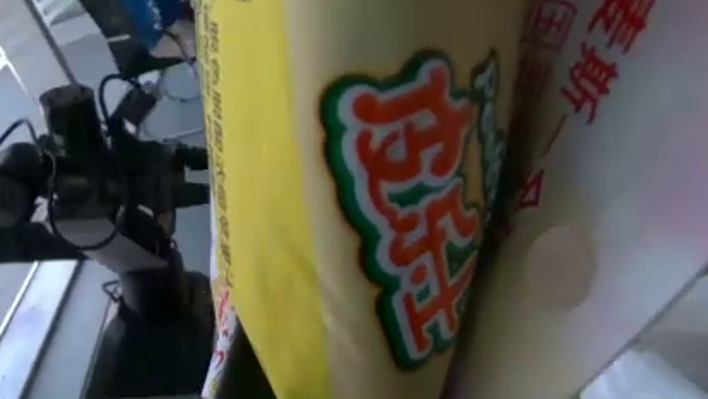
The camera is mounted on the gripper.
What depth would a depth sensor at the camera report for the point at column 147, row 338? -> 64.0 cm
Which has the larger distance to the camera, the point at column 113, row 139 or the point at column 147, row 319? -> the point at column 147, row 319
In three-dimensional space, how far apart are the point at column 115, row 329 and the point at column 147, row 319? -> 4.2 cm
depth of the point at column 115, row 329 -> 65.1 cm
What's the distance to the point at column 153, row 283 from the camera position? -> 62.6 cm
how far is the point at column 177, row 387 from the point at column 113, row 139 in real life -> 27.6 cm
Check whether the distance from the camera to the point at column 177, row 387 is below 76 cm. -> yes
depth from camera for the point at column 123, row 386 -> 58.5 cm
